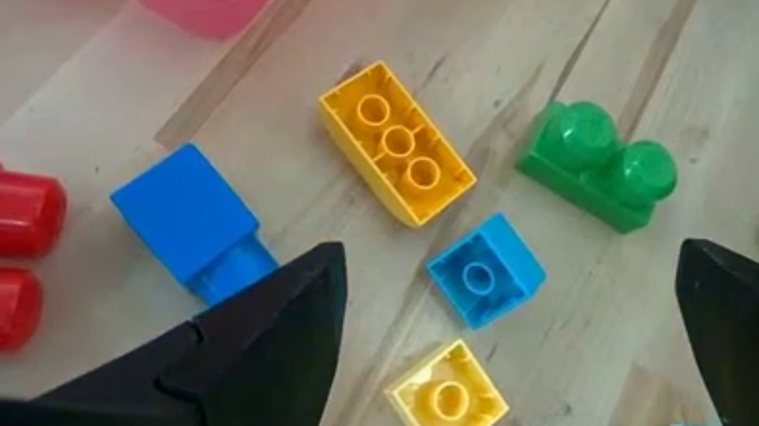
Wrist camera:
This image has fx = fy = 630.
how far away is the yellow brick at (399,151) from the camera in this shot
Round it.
26 cm
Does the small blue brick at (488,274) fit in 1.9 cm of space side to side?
no
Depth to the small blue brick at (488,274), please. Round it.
24 cm
